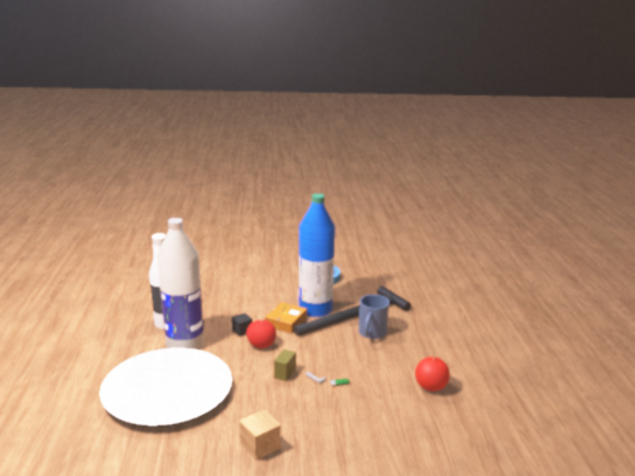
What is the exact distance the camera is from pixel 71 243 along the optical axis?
78.35 inches

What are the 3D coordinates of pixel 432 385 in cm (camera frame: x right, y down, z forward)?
(23.8, 30.7, 129.3)

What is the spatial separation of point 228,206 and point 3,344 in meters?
1.015

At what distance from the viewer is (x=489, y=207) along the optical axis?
93.73 inches

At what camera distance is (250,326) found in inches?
57.07

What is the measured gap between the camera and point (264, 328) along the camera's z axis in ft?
4.715

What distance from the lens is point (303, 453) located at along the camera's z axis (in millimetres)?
1144

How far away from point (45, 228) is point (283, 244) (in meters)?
0.782

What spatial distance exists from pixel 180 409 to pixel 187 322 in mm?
219

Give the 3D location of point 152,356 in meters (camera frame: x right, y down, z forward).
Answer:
(-0.364, 0.262, 1.392)

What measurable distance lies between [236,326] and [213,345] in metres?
0.074

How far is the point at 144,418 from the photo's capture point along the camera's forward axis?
1.211 m

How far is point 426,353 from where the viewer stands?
4.776ft

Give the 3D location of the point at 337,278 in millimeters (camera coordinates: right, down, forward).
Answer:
(58, 116, 1778)

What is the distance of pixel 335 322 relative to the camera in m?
1.562

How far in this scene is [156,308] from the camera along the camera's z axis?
4.986 ft
